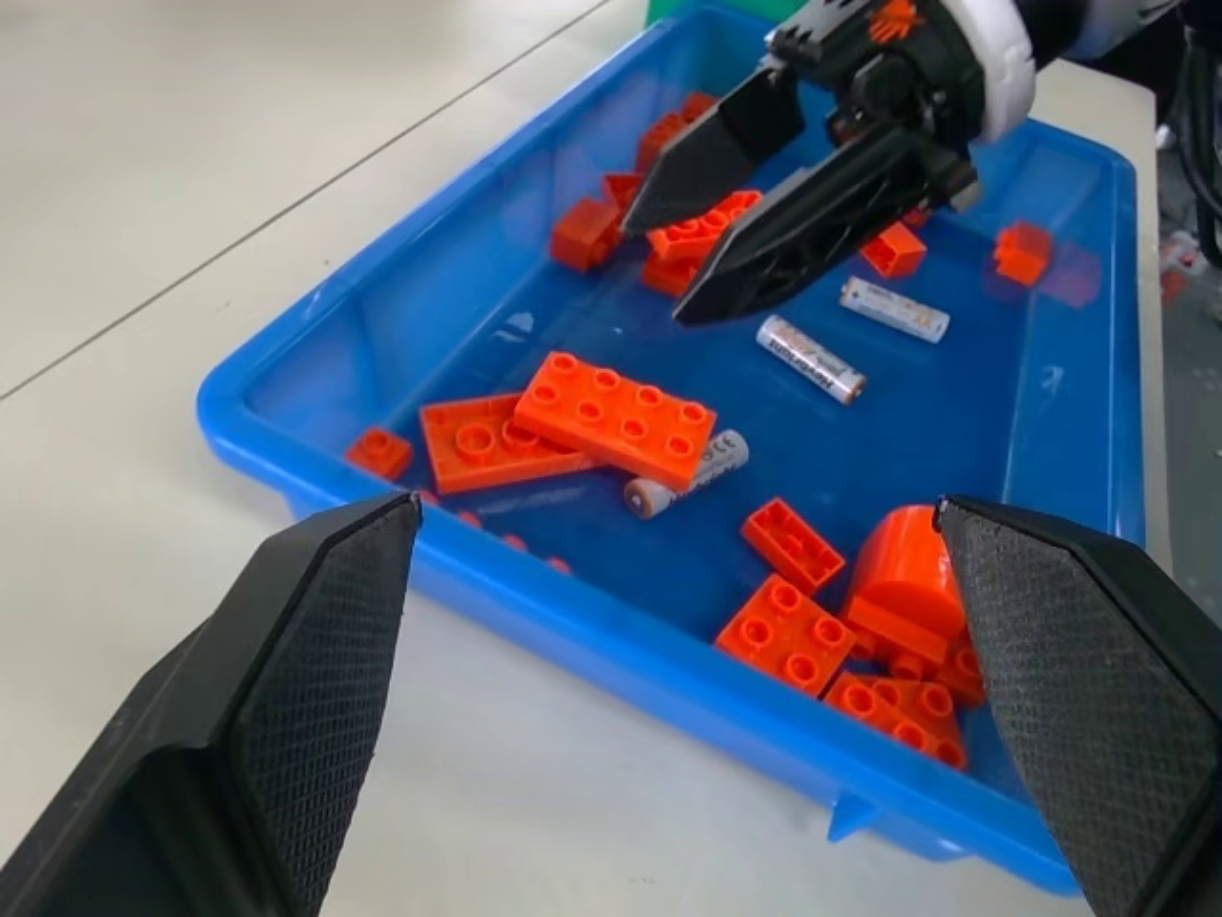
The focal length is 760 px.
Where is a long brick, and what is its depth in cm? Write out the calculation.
Pixel: (617, 417)
Edge pixels: (530, 386), (702, 454)
Span in the image = √((702 - 530)² + (454 - 386)²) = 185 px
Actual span ≈ 5.6 cm
Depth = focal length · actual span / span in the image = 760 · 5.6 / 185 = 23.0 cm
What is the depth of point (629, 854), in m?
0.18
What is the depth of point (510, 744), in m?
0.20
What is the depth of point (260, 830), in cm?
6.1
